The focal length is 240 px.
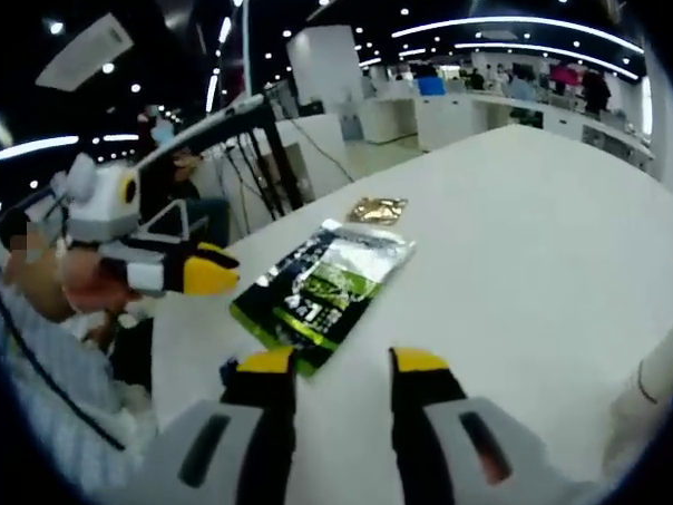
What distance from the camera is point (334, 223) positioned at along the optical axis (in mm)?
282

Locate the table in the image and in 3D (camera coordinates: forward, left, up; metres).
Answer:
[543, 238], at (0.188, -0.235, 0.015)

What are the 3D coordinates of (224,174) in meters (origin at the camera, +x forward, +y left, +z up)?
(1.364, 0.748, 0.513)

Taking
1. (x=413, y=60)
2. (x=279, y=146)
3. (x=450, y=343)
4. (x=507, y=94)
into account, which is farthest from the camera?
(x=413, y=60)

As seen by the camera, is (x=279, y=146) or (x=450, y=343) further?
(x=279, y=146)

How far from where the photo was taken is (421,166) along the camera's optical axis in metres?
0.38

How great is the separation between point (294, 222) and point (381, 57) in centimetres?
554.7

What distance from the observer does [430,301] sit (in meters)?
0.17

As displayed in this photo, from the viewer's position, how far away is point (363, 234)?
0.820ft

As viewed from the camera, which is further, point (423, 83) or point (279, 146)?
point (423, 83)

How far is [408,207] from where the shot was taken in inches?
11.13

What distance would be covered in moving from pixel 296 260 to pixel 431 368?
0.18m

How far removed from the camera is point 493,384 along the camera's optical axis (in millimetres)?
107

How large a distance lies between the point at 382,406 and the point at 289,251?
189 millimetres

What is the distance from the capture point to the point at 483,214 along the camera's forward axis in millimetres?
246

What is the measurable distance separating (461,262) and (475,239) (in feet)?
0.14

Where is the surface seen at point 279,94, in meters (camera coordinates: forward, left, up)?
(3.787, 1.177, 3.150)

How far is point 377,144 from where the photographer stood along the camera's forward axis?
10.350 ft
